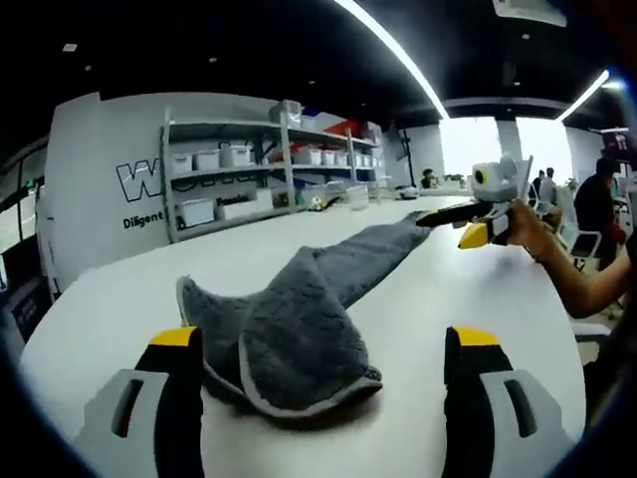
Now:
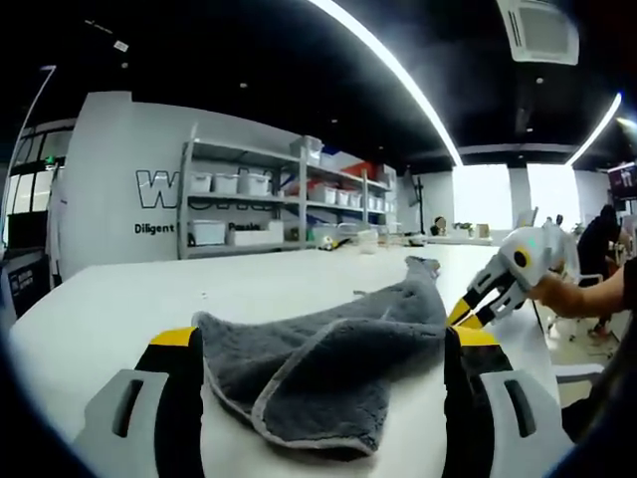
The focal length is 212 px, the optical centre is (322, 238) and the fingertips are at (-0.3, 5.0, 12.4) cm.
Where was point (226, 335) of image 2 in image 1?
[207, 307]
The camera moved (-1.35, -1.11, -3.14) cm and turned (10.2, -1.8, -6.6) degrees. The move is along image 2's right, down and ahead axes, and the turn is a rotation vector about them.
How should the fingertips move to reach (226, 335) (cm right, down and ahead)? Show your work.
Same point in image 1: (207, 307)
Lens distortion: too large to triangulate
Estimated depth ≈ 21.6 cm
Right of the camera ≈ -11.6 cm
Down from the camera ≈ 11.6 cm
Offset = (right, down, depth) - fingertips = (-11.6, 11.6, 21.6) - (-0.3, 5.0, 12.4) = (-11.3, 6.6, 9.2) cm
Is that point where the fingertips would close? no
